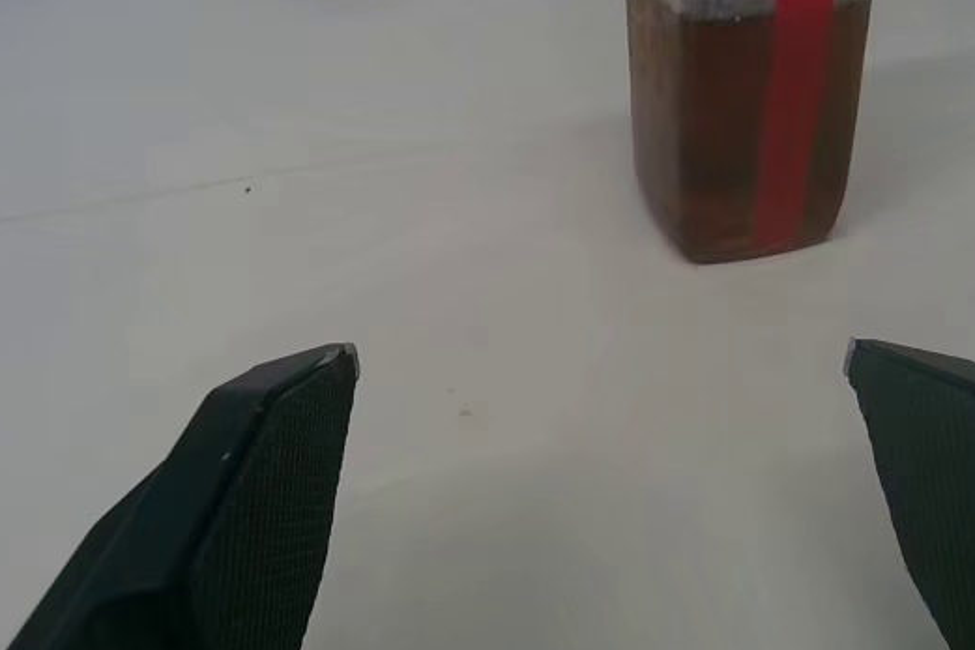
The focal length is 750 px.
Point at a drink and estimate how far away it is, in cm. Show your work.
Location: (736, 130)
Edge pixels: (629, 55), (863, 55)
Size in pixels = 863 − 629 = 234 px
Actual size ≈ 6.1 cm
Depth = focal length × actual size / size in pixels = 750 × 6.1 / 234 = 19.6 cm
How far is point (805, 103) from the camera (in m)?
0.181
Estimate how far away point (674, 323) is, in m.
0.201
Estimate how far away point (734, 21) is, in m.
0.169
